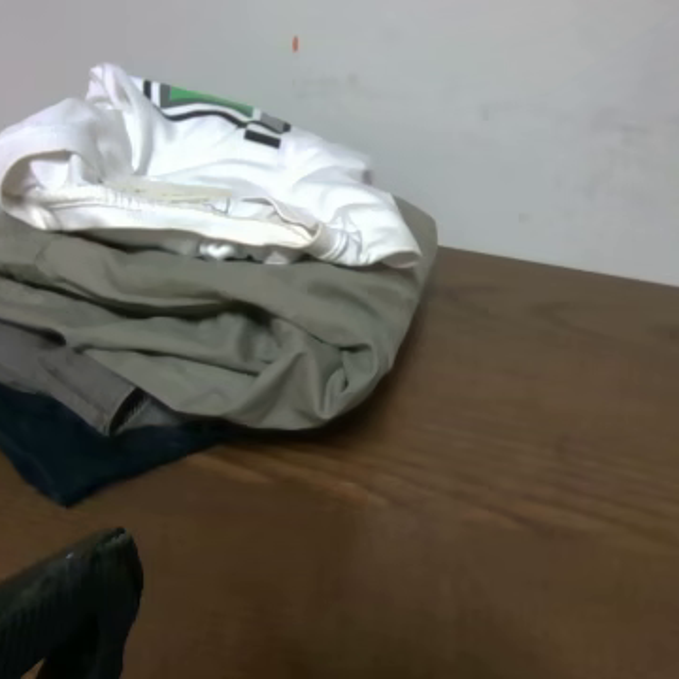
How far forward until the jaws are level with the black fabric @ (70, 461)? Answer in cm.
Approximately 17.1 cm.
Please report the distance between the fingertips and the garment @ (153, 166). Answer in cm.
37.7 cm.
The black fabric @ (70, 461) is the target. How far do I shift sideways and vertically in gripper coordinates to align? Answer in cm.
It's 17.7 cm left and 11.2 cm down in the gripper's frame.
